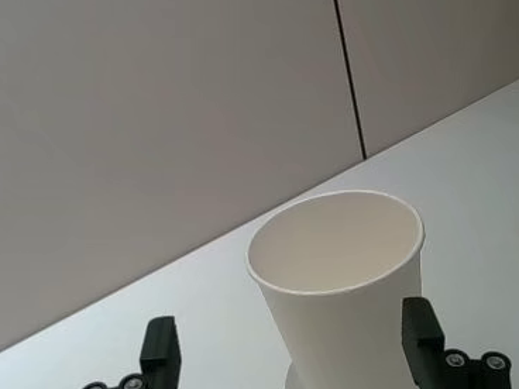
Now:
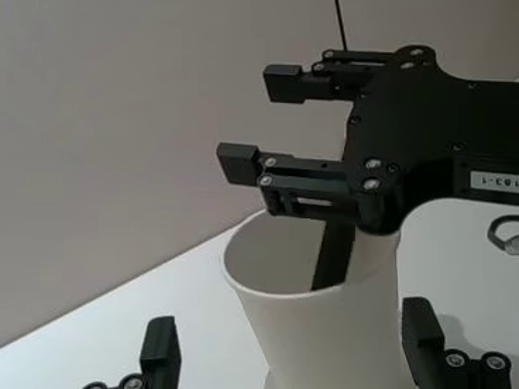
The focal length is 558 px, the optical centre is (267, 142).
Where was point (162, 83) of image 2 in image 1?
[169, 80]
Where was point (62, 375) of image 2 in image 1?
[71, 375]
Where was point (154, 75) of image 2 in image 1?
[161, 72]
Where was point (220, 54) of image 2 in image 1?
[227, 51]
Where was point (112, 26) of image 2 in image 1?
[119, 21]
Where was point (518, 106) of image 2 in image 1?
moved
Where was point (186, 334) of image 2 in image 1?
[196, 333]
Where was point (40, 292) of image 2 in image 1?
[46, 292]
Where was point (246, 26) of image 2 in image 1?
[253, 22]
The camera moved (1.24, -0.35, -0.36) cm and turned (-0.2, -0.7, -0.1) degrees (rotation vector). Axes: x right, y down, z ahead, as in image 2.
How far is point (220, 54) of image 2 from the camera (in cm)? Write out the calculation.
Match in image 1: (227, 51)
Lens distortion: small
Corrected for the turn = (227, 51) rotated by (0.2, 0.7, 0.1) degrees = (234, 49)
Shift in x = 234 - 220 = 14 px
Pixels from centre = 234 - 267 = -33 px
Depth = (focal length * move right - pixels from centre * move ahead) / shift = (558 * 1.24 - (-33) * (-0.36)) / 14 = (691.92 - 11.88) / 14 = 680.04 / 14 = 48.6 cm
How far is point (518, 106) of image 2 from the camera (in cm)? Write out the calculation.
Match in image 1: it moved, so can't triangulate
Estimated depth ~ 19.8 cm
